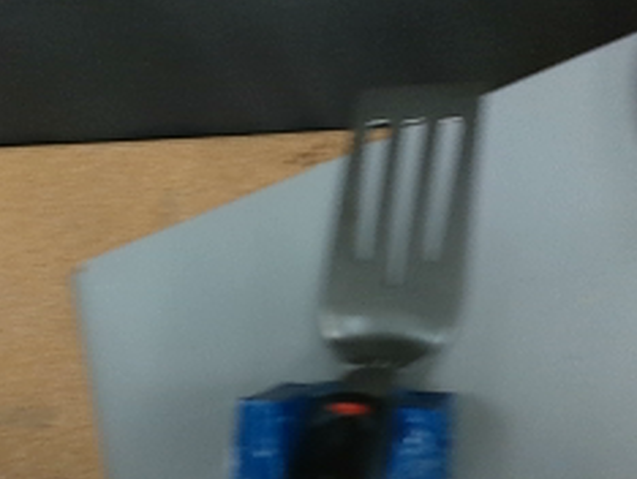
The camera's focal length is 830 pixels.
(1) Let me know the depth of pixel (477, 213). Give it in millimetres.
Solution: That's 250 mm.
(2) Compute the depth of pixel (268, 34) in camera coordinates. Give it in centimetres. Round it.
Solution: That's 48 cm.
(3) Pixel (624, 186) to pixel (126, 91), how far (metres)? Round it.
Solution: Straight line: 0.38 m.
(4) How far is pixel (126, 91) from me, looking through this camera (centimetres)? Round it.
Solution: I'd say 54 cm.
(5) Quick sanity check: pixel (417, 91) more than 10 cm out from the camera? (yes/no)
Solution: yes
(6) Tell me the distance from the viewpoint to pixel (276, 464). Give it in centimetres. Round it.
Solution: About 19 cm from the camera.
